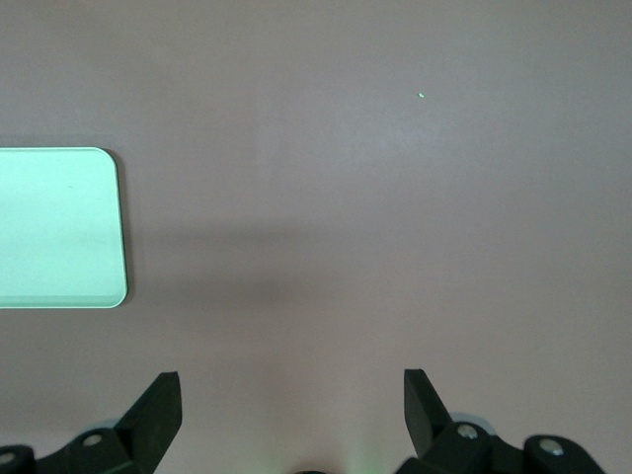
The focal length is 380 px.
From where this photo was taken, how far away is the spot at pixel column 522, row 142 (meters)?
I'd estimate 0.585m.
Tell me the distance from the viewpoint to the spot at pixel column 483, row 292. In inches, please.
Looks like 24.8in.
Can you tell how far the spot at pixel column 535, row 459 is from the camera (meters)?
The depth is 0.092m.
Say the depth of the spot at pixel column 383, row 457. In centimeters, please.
It's 69.1cm away.
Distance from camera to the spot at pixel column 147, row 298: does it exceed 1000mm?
no
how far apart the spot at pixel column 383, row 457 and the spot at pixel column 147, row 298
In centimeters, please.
Somewhere around 50.7cm.
